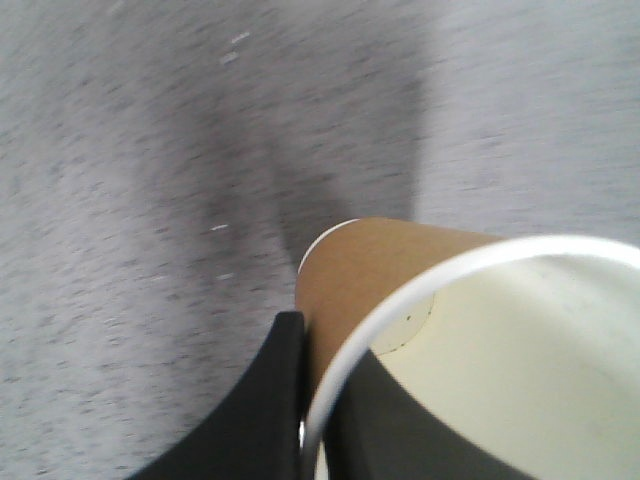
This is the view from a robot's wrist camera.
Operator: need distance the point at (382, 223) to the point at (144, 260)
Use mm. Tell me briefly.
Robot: approx 113 millimetres
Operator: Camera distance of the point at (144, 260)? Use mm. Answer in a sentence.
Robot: The camera is 224 millimetres from the point at (144, 260).
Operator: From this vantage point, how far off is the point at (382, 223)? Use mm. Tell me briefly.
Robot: About 175 millimetres from the camera.
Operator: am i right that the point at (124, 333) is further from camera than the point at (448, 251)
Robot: Yep.
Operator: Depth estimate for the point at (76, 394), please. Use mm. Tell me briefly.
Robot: Close to 227 millimetres.
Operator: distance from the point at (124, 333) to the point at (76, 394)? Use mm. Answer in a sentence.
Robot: I'd say 36 millimetres.
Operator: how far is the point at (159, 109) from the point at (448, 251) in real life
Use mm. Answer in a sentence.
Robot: It comes to 175 millimetres.
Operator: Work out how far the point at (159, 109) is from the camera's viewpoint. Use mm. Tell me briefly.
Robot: 225 millimetres, roughly.
